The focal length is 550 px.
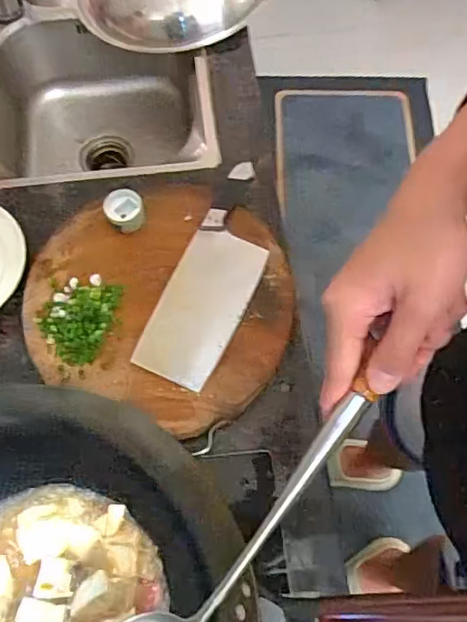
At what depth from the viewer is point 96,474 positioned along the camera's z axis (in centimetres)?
56.4

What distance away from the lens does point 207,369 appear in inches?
26.23

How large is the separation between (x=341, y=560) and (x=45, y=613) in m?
1.007

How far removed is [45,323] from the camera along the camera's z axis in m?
0.679

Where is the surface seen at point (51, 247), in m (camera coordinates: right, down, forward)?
(-0.248, -0.086, 0.735)

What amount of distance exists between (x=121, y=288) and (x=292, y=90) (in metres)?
1.492

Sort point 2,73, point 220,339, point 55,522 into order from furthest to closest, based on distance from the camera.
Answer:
point 2,73, point 220,339, point 55,522

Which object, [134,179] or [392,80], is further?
[392,80]

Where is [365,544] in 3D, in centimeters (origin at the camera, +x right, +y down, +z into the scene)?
(32.2, 57.6, 135.8)

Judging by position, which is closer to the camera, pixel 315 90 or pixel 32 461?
pixel 32 461

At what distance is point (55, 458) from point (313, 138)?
1.513m

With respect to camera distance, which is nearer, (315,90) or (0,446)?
(0,446)

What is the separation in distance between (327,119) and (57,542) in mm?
1706

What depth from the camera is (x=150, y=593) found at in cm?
51.5

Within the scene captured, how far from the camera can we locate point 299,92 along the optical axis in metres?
1.970

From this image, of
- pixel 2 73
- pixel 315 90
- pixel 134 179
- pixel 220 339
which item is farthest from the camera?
pixel 315 90

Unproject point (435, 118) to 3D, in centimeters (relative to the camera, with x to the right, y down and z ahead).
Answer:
(72.3, -69.4, 204.7)

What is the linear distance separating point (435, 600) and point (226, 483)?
28.1cm

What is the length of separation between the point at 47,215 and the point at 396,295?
24.89 inches

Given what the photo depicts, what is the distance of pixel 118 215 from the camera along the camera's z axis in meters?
0.728

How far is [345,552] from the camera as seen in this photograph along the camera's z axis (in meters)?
1.352

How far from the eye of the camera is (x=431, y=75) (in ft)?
6.815

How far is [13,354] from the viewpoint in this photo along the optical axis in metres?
0.715
